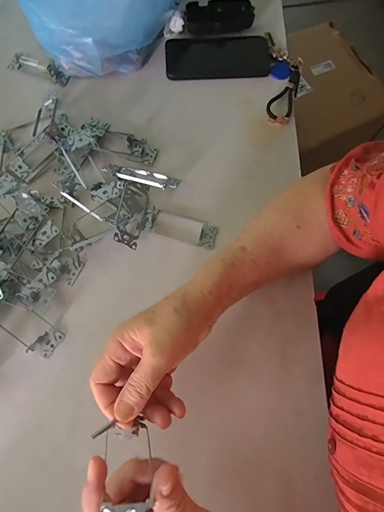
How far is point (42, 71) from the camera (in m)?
0.46
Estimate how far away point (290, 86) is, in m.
0.46
